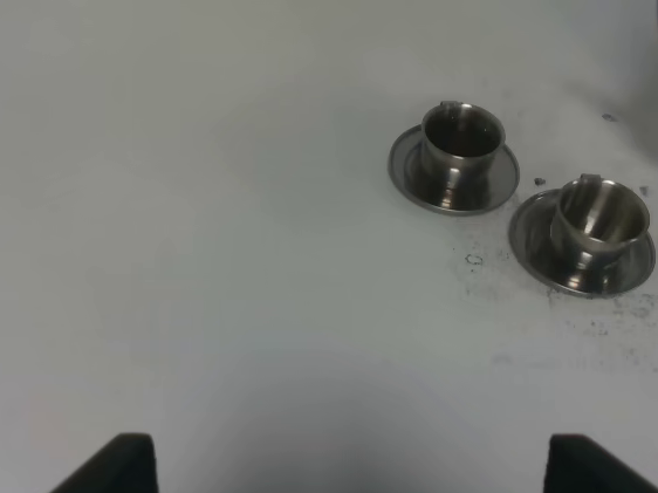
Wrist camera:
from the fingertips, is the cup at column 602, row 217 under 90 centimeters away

Yes.

